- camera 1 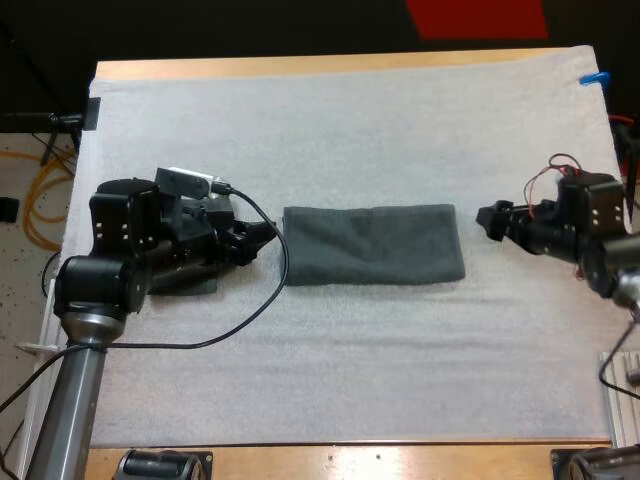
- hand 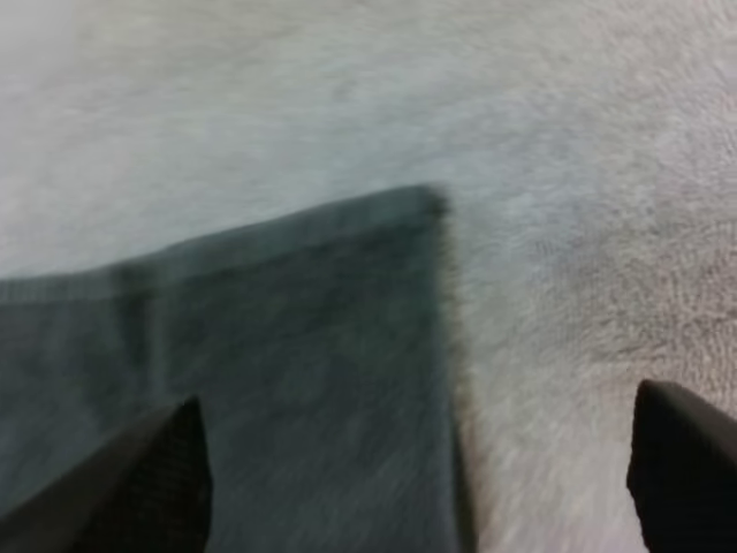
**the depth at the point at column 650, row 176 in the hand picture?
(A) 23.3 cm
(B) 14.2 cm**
(A) 23.3 cm

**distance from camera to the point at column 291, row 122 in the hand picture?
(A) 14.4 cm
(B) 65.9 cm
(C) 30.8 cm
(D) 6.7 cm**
(C) 30.8 cm

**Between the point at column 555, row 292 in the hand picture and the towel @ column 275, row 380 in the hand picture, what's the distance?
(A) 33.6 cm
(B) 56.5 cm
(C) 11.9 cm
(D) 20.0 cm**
(C) 11.9 cm

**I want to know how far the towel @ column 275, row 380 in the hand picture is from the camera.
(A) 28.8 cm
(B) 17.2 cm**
(A) 28.8 cm

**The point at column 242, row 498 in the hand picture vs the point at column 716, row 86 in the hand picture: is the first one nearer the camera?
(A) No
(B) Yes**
(A) No

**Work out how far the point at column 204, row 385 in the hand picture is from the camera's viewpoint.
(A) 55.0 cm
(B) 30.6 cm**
(B) 30.6 cm

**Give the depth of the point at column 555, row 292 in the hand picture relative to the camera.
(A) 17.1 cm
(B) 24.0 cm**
(B) 24.0 cm

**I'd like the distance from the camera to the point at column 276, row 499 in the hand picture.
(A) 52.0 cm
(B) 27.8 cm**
(B) 27.8 cm

